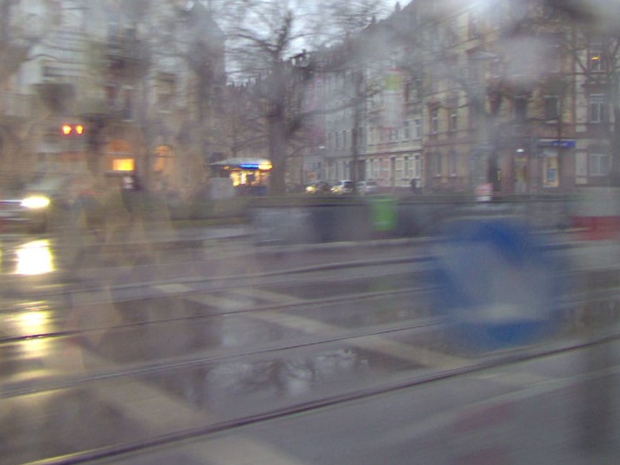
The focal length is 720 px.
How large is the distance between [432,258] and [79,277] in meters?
7.07

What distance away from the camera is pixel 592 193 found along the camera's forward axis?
11.2ft

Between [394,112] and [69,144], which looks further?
[394,112]

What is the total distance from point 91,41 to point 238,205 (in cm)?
1359

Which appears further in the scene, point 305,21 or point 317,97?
point 317,97

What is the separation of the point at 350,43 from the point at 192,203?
36.0 feet

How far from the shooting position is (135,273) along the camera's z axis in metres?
9.74

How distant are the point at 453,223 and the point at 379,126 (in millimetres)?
11486

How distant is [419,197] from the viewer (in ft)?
11.3

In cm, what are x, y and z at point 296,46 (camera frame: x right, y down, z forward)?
(-65, -864, 3420)

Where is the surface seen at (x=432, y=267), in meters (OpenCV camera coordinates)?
(0.56, 0.15, 3.43)

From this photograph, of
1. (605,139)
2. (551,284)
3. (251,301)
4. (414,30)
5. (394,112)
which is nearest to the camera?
(551,284)

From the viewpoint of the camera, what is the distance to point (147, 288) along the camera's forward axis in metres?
9.25

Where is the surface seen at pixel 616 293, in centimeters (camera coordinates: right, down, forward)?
(127, 24, 316)

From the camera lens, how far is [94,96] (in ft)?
31.8

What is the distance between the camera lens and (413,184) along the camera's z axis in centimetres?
344

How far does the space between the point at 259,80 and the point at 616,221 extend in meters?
22.9

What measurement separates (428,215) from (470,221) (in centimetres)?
20

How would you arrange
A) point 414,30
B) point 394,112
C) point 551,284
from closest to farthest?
point 551,284 < point 394,112 < point 414,30

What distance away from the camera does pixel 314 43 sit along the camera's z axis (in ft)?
95.5

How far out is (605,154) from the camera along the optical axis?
355cm

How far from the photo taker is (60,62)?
9.37 m

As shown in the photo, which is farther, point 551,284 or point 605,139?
point 605,139
